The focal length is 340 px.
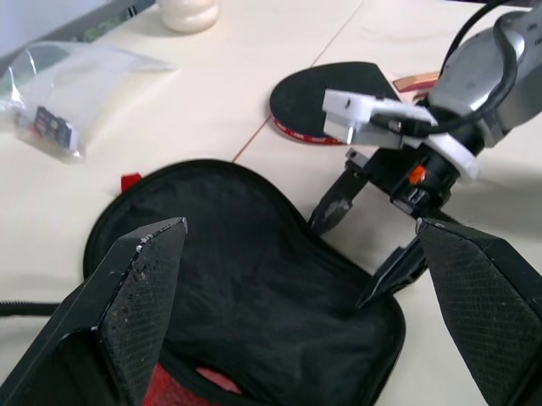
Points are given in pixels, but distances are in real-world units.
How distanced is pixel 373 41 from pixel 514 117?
34.4cm

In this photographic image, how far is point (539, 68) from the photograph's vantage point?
0.19 m

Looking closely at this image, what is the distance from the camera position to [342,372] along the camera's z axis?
0.22 meters

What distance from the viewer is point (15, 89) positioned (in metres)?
0.42

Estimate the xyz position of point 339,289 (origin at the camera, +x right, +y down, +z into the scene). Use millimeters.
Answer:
(51, 62, 248)

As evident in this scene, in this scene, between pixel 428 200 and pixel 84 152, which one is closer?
pixel 428 200

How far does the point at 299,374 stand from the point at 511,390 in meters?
0.17

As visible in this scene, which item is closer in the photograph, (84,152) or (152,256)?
(152,256)

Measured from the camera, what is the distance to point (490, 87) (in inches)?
7.72

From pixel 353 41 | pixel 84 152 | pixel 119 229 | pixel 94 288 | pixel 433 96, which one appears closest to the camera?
pixel 94 288

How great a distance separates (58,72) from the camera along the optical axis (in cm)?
43.4

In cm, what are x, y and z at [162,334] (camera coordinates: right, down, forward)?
(-2.6, 3.1, 8.1)

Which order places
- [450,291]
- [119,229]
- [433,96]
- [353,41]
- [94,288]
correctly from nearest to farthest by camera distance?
[94,288]
[450,291]
[433,96]
[119,229]
[353,41]

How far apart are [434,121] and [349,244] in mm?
116

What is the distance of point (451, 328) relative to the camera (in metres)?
0.08

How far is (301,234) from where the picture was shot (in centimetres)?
27.7

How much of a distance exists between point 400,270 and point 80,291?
0.19 metres

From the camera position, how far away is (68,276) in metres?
0.28

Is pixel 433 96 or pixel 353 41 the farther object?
pixel 353 41

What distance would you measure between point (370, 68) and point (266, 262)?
0.30 m

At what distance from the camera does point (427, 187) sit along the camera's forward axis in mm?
216

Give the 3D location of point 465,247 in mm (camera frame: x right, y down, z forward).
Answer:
(44, 9, 74)

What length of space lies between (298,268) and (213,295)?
0.223 feet
